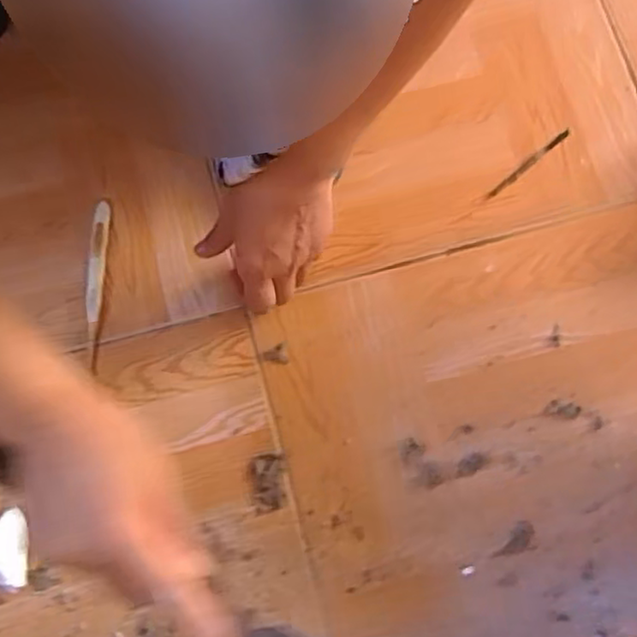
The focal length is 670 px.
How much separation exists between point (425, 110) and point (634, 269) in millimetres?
235

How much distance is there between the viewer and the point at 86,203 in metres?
0.595

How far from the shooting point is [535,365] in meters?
0.582

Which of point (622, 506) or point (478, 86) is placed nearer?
point (622, 506)

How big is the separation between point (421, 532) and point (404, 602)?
0.053m

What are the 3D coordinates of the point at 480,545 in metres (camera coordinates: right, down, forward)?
(0.128, 0.180, 0.553)

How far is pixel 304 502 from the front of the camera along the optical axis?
1.829 feet

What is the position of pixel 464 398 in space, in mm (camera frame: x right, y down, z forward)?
(122, 66, 576)

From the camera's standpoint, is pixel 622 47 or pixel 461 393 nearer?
pixel 461 393

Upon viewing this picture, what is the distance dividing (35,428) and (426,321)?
0.337 meters

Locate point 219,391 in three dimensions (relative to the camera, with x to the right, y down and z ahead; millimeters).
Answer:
(-84, 61, 574)

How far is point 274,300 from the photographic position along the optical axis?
0.547 metres

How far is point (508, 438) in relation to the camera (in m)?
0.570

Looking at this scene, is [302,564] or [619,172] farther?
[619,172]

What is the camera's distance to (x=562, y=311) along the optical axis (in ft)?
1.933

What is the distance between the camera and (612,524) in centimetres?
55.7

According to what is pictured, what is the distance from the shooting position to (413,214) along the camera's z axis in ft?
2.005

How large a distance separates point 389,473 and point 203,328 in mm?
198

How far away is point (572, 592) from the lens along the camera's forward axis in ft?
1.808

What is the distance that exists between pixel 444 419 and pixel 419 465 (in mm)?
44

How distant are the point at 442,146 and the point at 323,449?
0.296 metres
